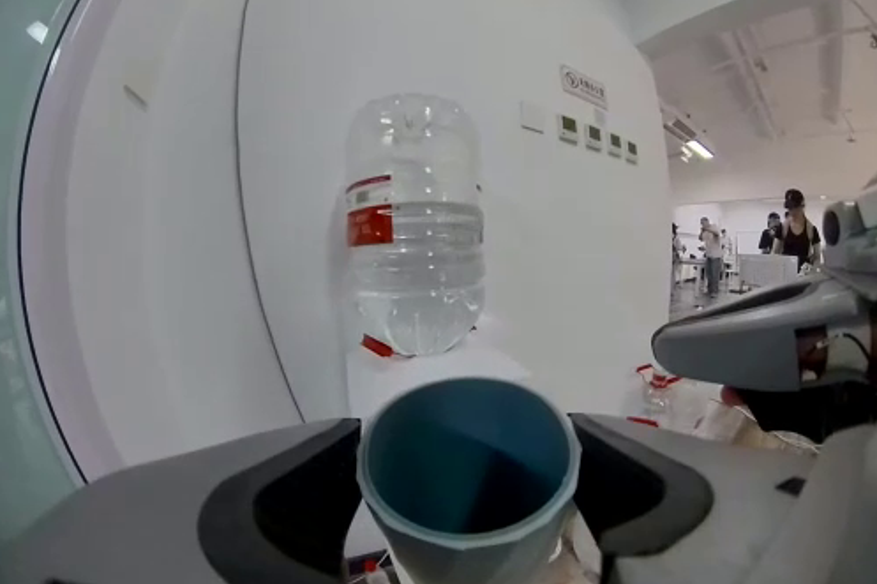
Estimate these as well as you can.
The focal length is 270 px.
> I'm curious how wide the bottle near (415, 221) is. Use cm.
22.3cm.
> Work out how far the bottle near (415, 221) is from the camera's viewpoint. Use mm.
389mm.
